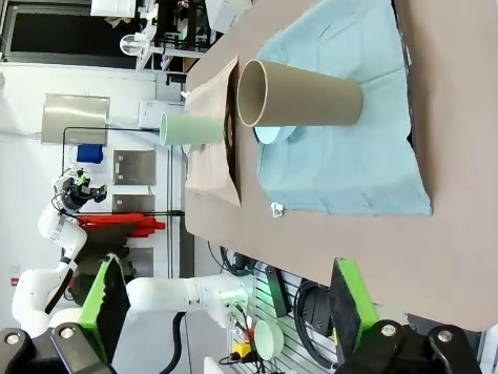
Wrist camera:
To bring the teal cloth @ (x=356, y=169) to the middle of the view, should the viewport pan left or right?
right

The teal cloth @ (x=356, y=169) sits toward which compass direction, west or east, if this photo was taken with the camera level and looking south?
west

